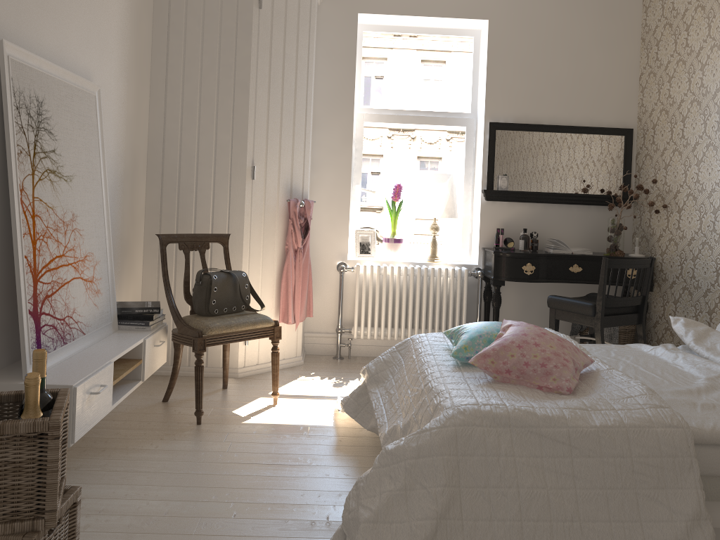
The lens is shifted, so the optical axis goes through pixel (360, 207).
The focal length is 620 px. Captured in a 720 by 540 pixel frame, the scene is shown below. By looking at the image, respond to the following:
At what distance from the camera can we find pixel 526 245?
432cm

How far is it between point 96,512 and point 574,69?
4009mm

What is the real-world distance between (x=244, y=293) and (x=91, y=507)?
54.0 inches

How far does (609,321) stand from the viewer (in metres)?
3.58

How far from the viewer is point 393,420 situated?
2380 mm

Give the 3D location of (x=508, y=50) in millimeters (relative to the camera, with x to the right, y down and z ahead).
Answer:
(1076, -1144, 4511)

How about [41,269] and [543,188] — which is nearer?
[41,269]

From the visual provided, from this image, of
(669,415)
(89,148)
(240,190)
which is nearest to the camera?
(669,415)

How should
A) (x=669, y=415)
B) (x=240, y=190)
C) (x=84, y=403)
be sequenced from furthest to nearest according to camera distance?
(x=240, y=190)
(x=84, y=403)
(x=669, y=415)

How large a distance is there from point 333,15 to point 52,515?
12.1ft

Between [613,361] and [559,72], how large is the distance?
8.33 feet

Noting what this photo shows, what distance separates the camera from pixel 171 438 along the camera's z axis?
281 cm

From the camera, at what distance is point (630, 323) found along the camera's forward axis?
3682mm

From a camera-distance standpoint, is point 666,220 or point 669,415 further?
point 666,220

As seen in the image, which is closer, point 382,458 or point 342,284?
point 382,458

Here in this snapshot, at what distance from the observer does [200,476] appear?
2439 mm

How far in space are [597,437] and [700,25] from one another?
3.02m

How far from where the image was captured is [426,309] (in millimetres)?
4505

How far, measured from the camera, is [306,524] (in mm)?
2106

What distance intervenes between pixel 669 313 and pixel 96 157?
3.52 meters

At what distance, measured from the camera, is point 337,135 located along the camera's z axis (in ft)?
14.7

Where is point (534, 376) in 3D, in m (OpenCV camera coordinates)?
(0.58, 0.57, 2.08)

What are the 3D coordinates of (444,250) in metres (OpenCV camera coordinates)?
(0.64, 0.33, 4.75)
